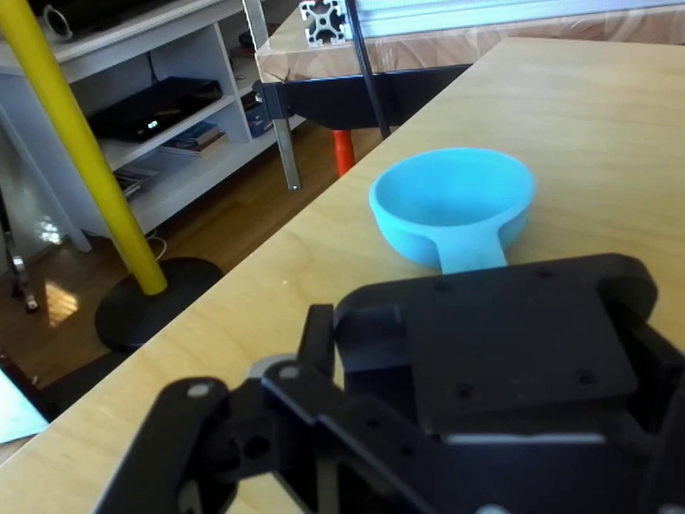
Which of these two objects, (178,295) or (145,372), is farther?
(178,295)

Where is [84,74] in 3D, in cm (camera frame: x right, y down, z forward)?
(-61.6, -43.7, 129.1)

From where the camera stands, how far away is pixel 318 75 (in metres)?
0.52

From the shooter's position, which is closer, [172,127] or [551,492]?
[551,492]

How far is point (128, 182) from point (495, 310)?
64.68 inches

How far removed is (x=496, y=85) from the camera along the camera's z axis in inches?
15.03

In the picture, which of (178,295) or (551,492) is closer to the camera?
(551,492)

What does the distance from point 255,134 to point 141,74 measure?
39.4 centimetres

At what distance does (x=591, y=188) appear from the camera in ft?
0.86

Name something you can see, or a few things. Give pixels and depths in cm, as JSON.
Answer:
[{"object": "black block", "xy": [524, 342], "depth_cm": 12.8}]

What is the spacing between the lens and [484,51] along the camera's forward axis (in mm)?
473

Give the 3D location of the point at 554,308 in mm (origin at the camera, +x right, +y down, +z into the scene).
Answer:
(56, 13, 135)

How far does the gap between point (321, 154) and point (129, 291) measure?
0.87 meters

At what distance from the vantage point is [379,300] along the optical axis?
0.15m

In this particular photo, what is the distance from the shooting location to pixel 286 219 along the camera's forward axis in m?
1.66

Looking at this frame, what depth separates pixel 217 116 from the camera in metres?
1.77

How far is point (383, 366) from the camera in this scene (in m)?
0.15

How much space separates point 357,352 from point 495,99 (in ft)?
0.90
